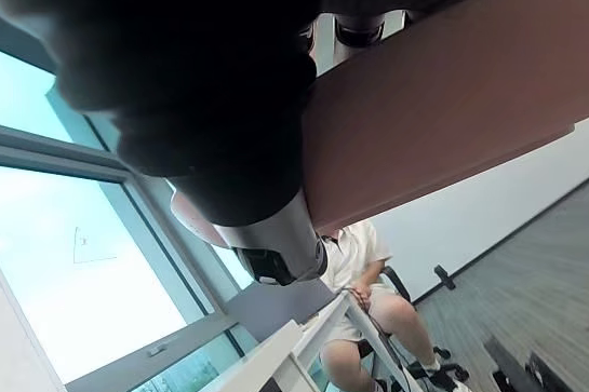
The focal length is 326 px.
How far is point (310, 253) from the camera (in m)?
0.105
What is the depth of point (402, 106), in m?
0.082
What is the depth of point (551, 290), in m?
1.591
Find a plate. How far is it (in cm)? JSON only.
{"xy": [480, 92], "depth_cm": 8.1}
